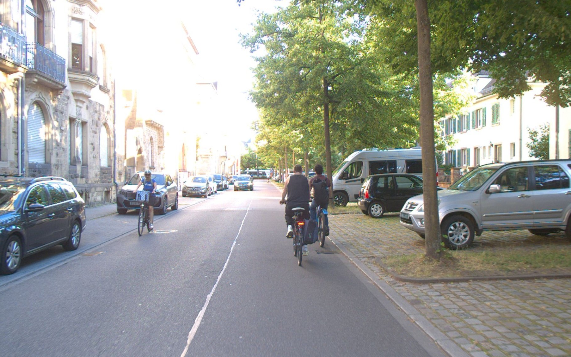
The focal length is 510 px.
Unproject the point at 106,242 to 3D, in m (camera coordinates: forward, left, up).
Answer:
(12.43, 4.35, -1.48)

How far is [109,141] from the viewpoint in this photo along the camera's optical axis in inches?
1042

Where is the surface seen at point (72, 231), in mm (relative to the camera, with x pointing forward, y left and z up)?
(10765, 4489, -1059)

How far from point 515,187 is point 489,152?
92.3 feet

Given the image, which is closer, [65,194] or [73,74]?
[65,194]

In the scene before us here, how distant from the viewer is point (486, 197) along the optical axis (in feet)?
33.4

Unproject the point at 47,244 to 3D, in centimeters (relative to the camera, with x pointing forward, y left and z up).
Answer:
(952, 443, -118)

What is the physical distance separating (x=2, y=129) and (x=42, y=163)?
3.02m

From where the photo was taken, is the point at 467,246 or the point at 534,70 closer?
the point at 467,246

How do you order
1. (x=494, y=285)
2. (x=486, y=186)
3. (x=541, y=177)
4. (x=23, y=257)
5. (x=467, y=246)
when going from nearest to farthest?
(x=494, y=285)
(x=23, y=257)
(x=467, y=246)
(x=486, y=186)
(x=541, y=177)

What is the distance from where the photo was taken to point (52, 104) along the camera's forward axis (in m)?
18.9

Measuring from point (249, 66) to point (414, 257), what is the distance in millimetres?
15313

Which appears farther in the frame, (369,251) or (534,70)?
(534,70)

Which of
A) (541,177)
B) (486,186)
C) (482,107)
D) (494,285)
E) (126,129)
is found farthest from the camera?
(482,107)

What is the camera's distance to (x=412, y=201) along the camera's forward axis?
11207mm

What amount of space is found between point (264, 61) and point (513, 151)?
801 inches

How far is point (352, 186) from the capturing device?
2229cm

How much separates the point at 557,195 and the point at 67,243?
10113 mm

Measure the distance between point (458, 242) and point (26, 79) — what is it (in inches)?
564

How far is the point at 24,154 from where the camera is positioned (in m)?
16.5

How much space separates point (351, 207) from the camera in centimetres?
2076

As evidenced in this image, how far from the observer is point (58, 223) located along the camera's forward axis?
1007cm

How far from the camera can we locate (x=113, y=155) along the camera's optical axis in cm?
2663
